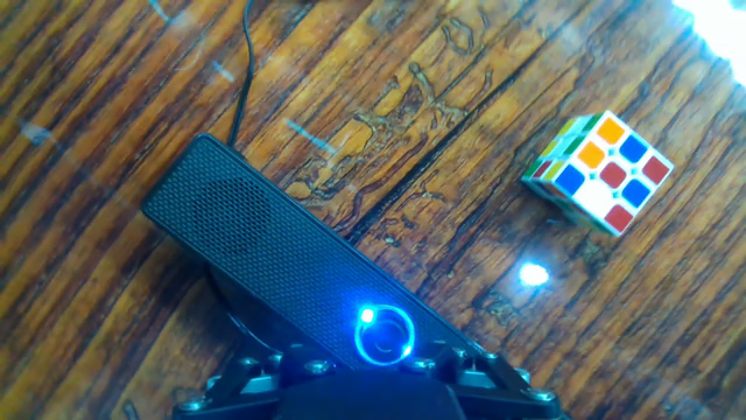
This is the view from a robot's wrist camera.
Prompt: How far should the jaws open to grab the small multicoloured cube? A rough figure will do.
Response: ~71 mm

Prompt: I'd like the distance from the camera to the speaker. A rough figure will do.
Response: ~302 mm

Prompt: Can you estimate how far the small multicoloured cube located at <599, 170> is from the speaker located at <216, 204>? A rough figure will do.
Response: ~229 mm

